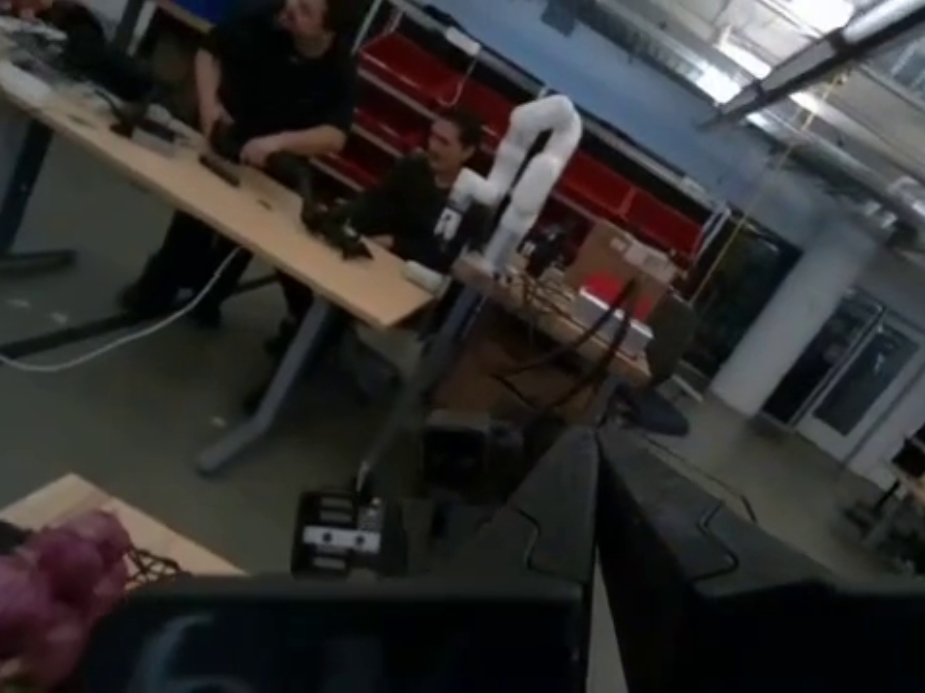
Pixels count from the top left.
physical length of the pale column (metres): 1.77
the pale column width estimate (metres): 0.47
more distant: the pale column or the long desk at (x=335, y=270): pale column
